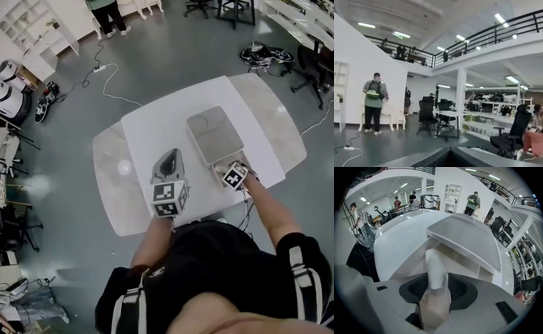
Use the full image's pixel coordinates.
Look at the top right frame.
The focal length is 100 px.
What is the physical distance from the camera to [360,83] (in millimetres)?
2665

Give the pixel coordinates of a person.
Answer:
(373, 102)

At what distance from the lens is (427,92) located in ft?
19.97

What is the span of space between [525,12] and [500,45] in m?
1.36

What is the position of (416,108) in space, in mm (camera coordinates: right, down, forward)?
(-1238, 1362, 5724)

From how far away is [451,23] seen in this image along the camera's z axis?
190.82 inches

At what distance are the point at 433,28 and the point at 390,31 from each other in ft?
9.98

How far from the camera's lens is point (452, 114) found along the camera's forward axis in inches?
96.45

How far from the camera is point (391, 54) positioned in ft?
16.53

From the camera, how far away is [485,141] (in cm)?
256.9

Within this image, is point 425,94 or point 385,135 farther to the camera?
point 425,94

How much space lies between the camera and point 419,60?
5.54 meters

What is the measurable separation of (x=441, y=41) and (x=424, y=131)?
20.647 feet

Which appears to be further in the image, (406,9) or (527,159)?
(406,9)

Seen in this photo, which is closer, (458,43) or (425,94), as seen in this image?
(458,43)

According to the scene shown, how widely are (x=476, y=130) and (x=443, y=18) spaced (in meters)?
5.79

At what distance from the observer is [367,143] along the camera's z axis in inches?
68.49

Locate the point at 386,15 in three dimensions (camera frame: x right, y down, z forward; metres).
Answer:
(-3.027, -3.973, 5.339)
